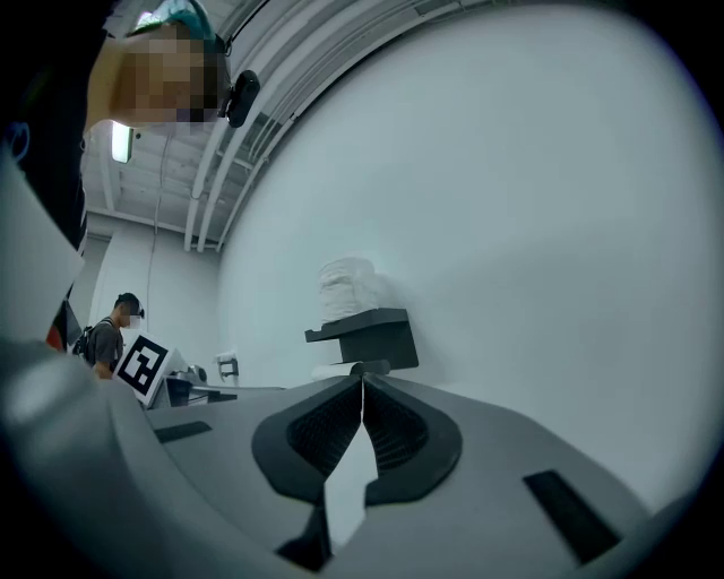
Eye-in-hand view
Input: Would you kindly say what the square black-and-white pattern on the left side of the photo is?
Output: It is a fiducial marker, a printed code that cameras can track.
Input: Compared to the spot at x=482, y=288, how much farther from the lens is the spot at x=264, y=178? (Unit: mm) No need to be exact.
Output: My estimate is 873 millimetres.
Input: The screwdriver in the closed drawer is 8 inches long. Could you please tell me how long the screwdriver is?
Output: 8 inches
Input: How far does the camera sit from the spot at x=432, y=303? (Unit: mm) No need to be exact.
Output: It's roughly 261 millimetres from the lens.
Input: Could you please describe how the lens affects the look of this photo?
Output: The wide fisheye lens bends straight lines and leaves the corners dark.
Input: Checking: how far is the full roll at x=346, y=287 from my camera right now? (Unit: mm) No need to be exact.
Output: The full roll at x=346, y=287 sits about 257 millimetres away.
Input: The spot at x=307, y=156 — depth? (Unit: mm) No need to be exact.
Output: The camera is 655 millimetres from the spot at x=307, y=156.
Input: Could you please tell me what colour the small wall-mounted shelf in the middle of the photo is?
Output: Dark grey or black
